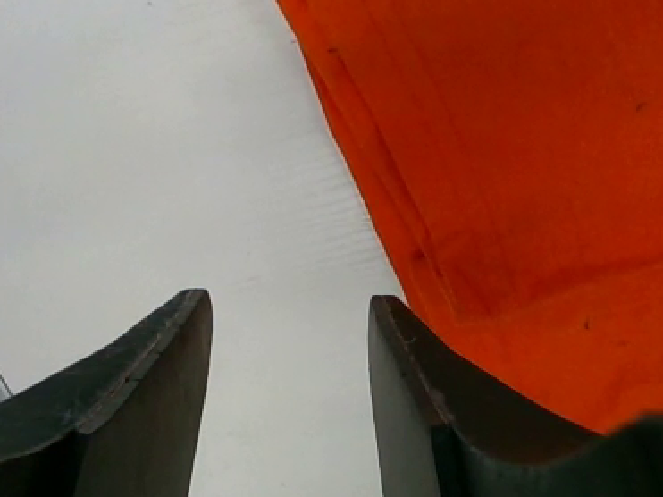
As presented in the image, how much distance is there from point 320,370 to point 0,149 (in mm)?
149

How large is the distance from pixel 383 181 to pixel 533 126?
0.163ft

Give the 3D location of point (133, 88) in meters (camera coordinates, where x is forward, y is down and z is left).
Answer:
(0.236, -0.055, 0.068)

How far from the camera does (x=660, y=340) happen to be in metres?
0.23

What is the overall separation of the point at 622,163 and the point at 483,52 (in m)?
0.05

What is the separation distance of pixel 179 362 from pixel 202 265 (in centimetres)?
13.9

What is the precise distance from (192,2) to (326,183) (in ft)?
0.24

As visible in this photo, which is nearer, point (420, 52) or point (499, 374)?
point (420, 52)

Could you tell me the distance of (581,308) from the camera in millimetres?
233

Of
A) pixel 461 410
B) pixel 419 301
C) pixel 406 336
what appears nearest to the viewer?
pixel 461 410

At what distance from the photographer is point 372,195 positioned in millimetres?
233

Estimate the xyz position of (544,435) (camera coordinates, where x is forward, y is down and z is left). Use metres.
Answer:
(0.074, 0.020, -0.022)

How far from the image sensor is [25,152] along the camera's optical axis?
10.13 inches

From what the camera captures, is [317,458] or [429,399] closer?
[429,399]

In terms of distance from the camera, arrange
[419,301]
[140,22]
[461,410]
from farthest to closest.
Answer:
[419,301] → [140,22] → [461,410]

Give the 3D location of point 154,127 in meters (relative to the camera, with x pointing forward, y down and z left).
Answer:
(0.242, -0.042, 0.062)

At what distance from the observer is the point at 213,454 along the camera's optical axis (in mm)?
308

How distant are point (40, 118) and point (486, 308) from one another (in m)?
0.17

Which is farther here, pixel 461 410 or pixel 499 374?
pixel 499 374

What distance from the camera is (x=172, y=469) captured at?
4.78 inches

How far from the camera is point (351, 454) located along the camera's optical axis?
0.954 feet

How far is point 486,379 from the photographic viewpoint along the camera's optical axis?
0.321 ft

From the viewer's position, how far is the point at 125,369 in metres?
0.10
